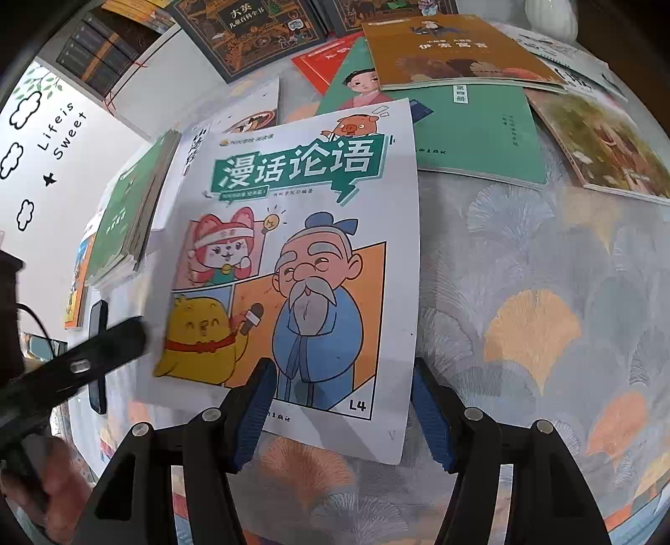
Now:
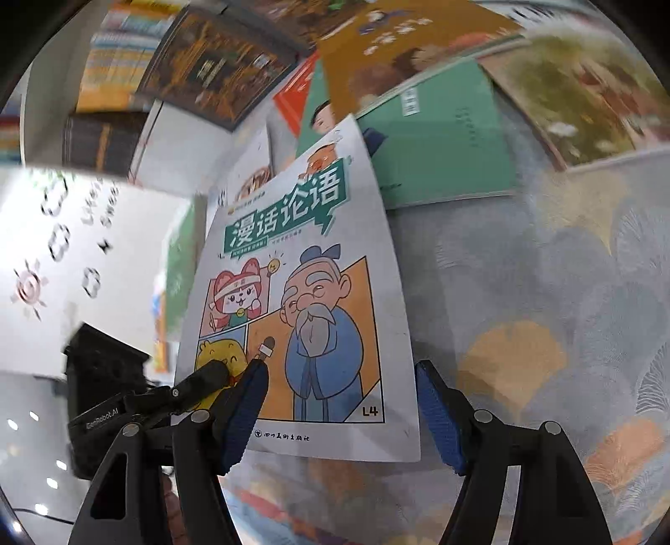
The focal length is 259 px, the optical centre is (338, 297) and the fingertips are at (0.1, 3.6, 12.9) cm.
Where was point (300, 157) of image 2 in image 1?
[328, 115]
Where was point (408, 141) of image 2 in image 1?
[453, 121]
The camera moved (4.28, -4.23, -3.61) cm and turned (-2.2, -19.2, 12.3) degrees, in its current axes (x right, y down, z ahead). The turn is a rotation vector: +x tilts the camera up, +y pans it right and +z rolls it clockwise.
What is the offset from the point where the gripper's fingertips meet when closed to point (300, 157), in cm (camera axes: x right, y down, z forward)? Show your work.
Same point in image 1: (328, 115)
Lens distortion: too large to triangulate
Depth by eye ≈ 18.7 cm
Right of the camera ≈ -3.1 cm
Down from the camera ≈ -11.4 cm
From the fingertips = (right, down, depth) − fingertips = (-3.1, -11.4, 18.7) − (0.1, 3.6, 12.9) = (-3.2, -15.0, 5.8) cm
Would the fingertips close on that exact spot? no
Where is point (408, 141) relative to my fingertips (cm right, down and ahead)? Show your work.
Same point in image 1: (453, 121)
Lens distortion: too large to triangulate
Depth by eye ≈ 12.6 cm
Right of the camera ≈ 4.0 cm
Down from the camera ≈ -9.0 cm
From the fingertips = (right, down, depth) − fingertips = (4.0, -9.0, 12.6) − (0.1, 3.6, 12.9) = (3.9, -12.6, -0.3) cm
Would the fingertips close on that exact spot? no
